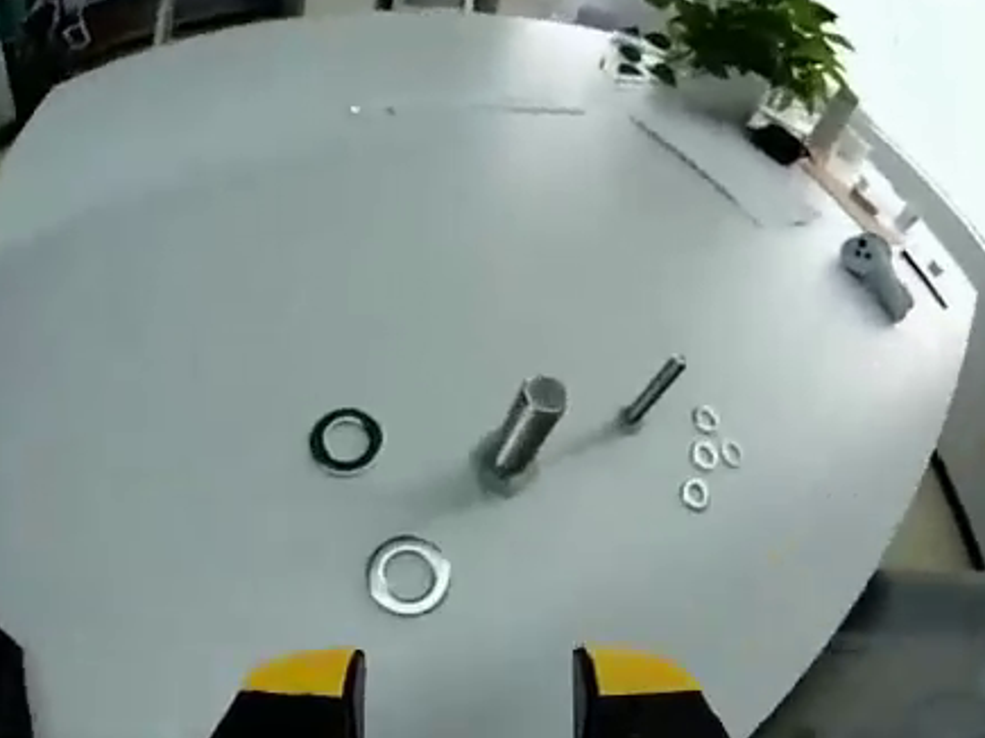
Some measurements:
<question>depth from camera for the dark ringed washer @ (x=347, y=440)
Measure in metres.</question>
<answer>0.246 m</answer>
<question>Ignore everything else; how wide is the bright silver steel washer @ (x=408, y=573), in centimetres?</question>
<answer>3.8 cm</answer>
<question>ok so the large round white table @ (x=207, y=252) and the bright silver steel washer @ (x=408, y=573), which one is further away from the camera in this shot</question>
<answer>The large round white table</answer>
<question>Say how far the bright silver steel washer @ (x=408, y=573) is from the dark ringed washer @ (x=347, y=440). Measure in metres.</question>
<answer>0.076 m</answer>
